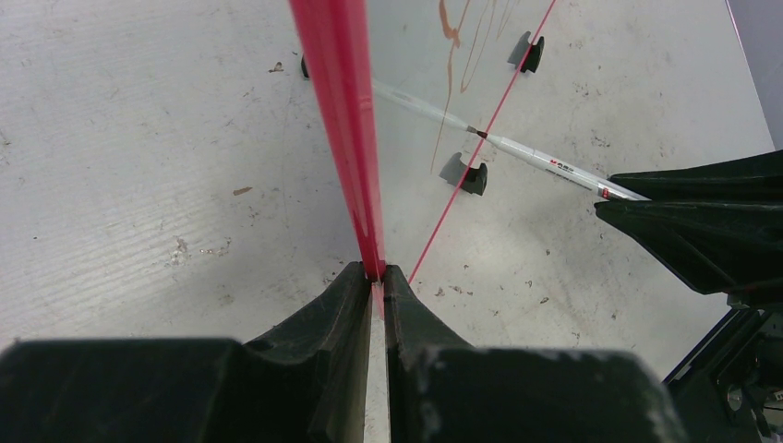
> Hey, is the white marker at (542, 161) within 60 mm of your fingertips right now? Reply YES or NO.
NO
